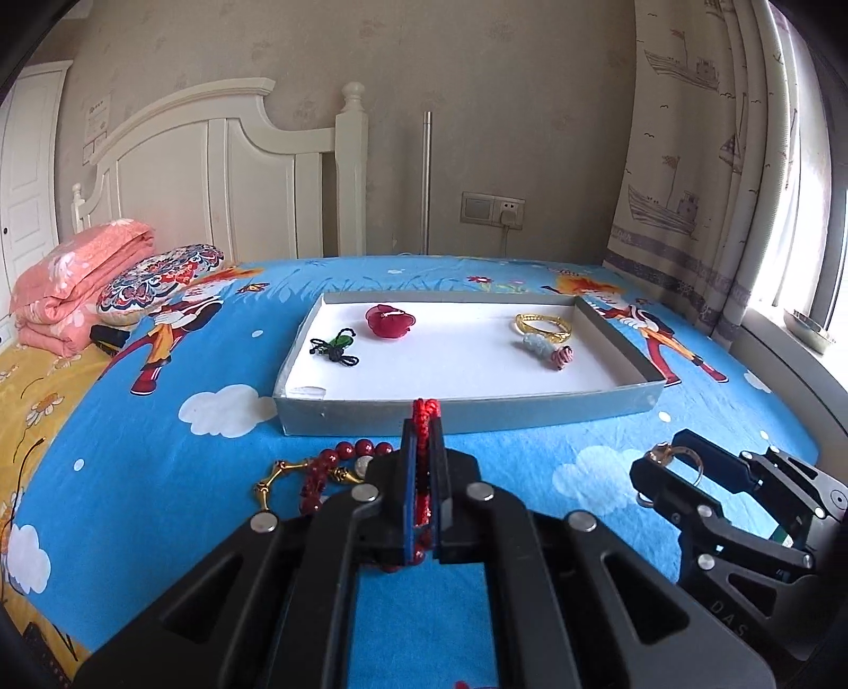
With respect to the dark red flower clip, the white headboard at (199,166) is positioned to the left in the frame.
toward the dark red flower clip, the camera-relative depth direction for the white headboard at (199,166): closer
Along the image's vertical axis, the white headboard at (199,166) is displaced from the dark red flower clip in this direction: up.
